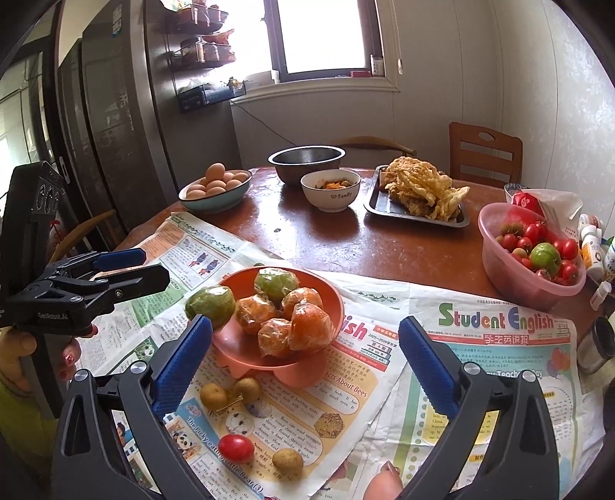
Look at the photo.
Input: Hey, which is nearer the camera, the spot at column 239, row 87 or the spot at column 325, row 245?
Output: The spot at column 325, row 245.
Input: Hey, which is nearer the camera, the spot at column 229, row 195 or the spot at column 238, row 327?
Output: The spot at column 238, row 327.
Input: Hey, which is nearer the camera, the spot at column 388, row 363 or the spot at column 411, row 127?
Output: The spot at column 388, row 363.
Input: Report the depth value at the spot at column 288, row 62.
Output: 100.9cm.
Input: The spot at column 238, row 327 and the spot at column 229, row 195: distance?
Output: 31.9cm.
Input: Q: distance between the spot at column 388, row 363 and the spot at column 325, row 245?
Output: 21.1cm.
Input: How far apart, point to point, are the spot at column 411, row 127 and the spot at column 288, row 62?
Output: 77.0cm.
